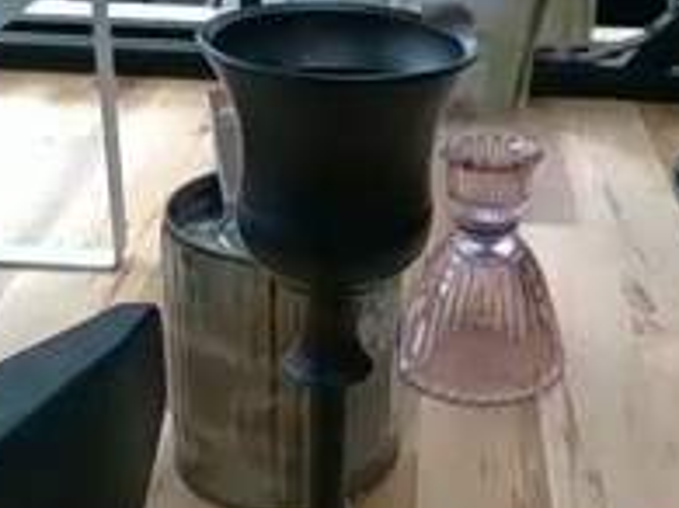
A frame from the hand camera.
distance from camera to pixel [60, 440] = 9 centimeters
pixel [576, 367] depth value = 44 centimeters
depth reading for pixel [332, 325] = 14 centimeters
